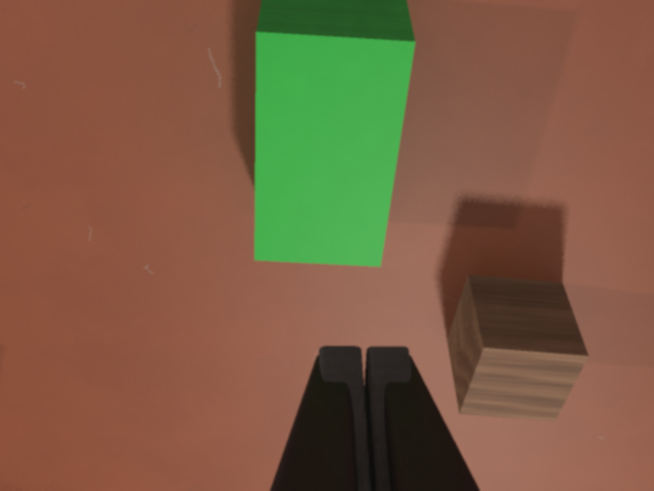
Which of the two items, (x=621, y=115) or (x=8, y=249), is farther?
(x=8, y=249)

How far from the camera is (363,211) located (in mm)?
254

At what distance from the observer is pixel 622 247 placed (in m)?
0.308

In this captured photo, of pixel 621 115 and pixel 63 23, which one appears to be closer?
pixel 63 23

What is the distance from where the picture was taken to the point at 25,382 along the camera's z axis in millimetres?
364

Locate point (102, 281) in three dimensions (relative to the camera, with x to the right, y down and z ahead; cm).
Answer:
(-9.7, 1.6, 32.1)

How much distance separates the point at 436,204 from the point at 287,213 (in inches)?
2.72

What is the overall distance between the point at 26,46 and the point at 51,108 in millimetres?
24

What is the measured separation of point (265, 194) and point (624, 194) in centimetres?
14.3

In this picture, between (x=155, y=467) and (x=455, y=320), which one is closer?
(x=455, y=320)

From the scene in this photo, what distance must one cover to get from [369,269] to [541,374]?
0.267 ft

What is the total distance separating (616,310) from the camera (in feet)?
1.089

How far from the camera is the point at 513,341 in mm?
291

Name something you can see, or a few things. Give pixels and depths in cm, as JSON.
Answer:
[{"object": "block", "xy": [328, 127], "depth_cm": 23.3}]

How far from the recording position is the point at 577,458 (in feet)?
1.330

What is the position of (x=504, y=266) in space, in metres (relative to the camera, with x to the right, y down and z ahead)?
(0.075, 0.009, 0.315)

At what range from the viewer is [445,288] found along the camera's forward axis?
323 mm

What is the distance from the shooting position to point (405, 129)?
272 mm
